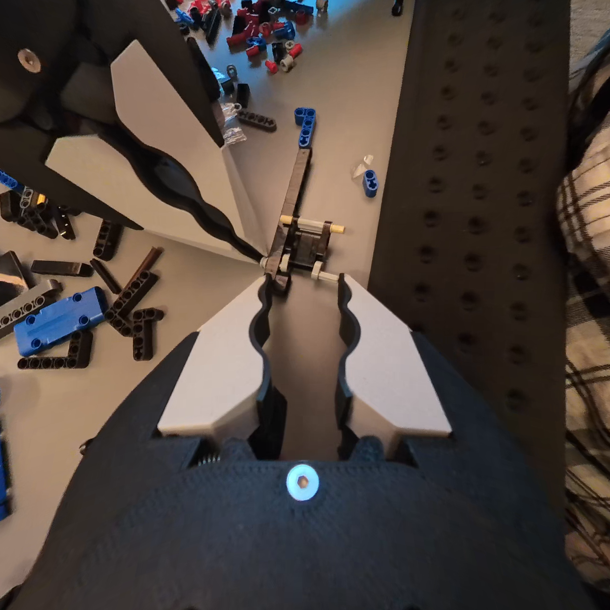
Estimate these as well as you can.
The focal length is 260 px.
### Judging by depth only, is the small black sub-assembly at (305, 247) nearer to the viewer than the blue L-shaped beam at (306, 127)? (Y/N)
Y

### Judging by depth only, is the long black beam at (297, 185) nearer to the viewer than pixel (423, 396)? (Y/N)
N

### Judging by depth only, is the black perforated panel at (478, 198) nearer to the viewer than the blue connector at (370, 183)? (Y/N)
Y

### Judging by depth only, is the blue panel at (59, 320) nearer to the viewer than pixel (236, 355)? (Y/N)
N

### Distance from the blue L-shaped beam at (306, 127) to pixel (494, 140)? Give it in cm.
11.6 centimetres

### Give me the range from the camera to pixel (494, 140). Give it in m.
0.148 metres

